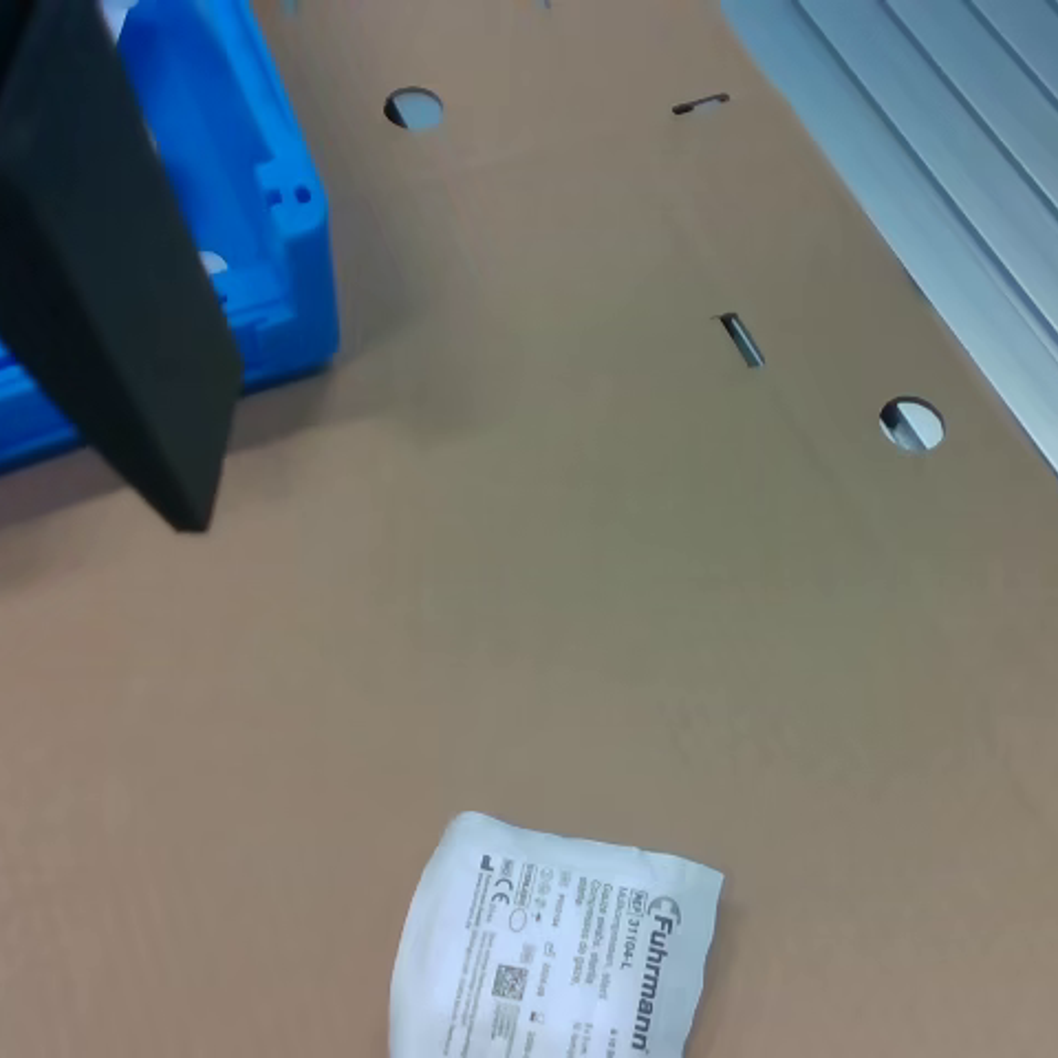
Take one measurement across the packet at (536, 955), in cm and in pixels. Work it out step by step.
Actual size ~ 8.6 cm
Opposite edges: (401, 928), (701, 988)
Size in pixels = sqrt((701 - 401)**2 + (988 - 928)**2) = 306 px
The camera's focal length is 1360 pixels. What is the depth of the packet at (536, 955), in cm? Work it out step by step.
Distance = focal length * actual size / size in pixels = 1360 * 8.6 / 306 = 38.2 cm
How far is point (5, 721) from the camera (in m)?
0.424
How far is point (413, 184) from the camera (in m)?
0.557
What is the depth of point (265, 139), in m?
0.403
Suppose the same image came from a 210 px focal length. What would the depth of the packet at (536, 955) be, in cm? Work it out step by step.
Distance = focal length * actual size / size in pixels = 210 * 8.6 / 306 = 5.9 cm
